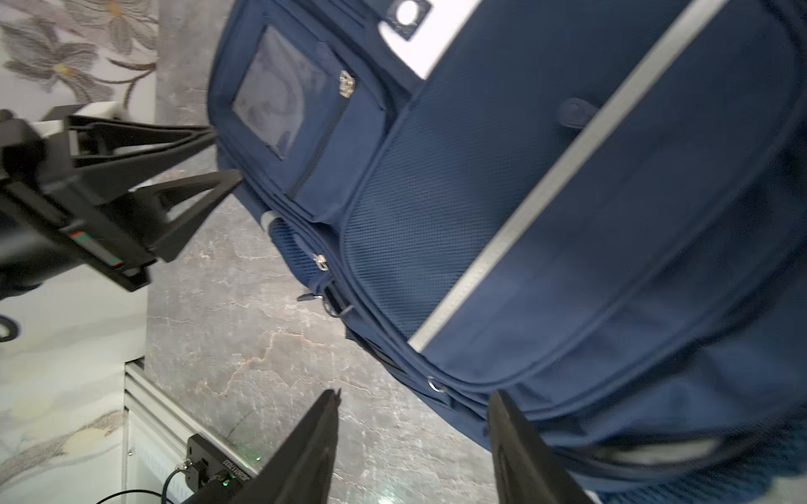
The navy backpack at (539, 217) sits 10.7 centimeters from the gripper's fingertips.
In the left-right direction, the gaping zipper is displaced from the claw by 4.4 centimeters left.
From the hand camera's perspective, the gaping zipper is offset from the gripper centerline by 9.7 centimeters up.
